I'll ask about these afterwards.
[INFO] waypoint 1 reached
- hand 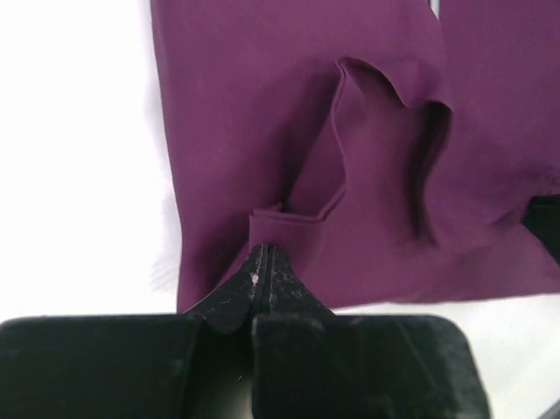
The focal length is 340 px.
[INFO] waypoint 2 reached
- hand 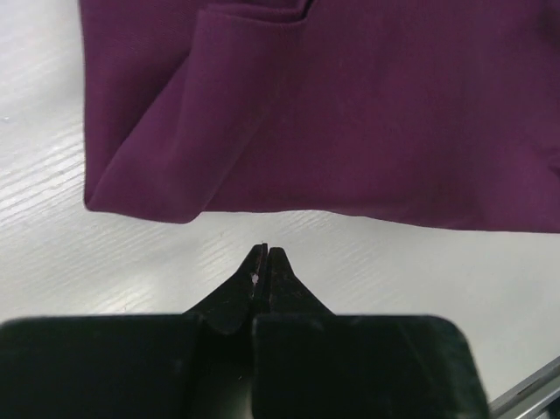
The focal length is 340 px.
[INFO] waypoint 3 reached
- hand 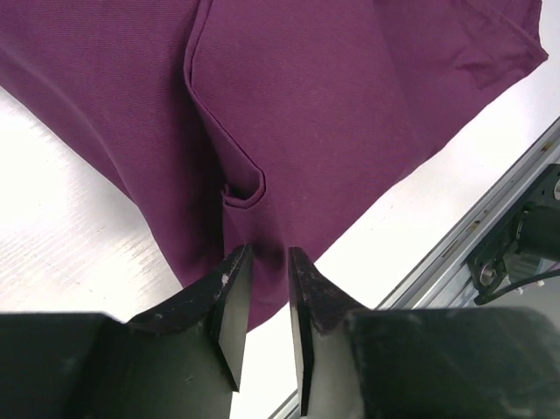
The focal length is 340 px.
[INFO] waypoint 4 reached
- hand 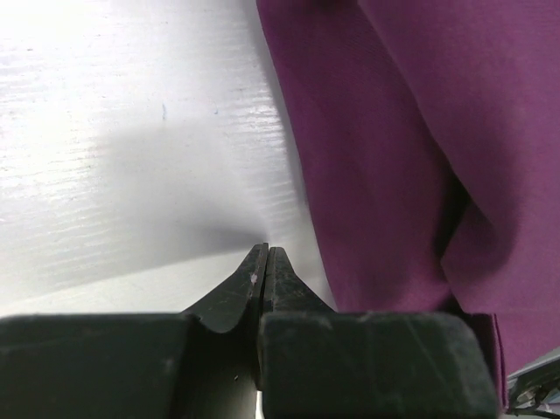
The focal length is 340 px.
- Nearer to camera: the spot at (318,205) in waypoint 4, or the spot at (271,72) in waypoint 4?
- the spot at (271,72) in waypoint 4
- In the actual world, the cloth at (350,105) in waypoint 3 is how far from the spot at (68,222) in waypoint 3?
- 0.17 m
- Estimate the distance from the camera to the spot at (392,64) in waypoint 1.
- 0.21 m
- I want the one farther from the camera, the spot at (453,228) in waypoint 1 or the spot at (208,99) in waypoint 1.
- the spot at (453,228) in waypoint 1
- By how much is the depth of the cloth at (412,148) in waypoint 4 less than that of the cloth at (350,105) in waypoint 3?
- 0.11 m
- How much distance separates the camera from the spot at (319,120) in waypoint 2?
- 0.17 m
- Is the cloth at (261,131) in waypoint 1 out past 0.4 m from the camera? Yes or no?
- no
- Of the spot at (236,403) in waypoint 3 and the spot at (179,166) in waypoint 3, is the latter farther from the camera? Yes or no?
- no
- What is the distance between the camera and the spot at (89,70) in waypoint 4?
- 0.10 m
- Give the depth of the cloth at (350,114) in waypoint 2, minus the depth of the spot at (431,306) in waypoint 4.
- 0.06 m
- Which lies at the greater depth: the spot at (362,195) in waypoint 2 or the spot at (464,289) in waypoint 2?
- the spot at (464,289) in waypoint 2
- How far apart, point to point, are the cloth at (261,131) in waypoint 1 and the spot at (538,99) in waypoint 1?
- 0.23 m
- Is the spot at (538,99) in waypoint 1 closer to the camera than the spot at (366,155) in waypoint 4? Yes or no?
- no
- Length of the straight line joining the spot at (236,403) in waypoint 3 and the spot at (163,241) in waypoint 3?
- 0.17 m
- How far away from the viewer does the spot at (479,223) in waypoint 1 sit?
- 0.26 m
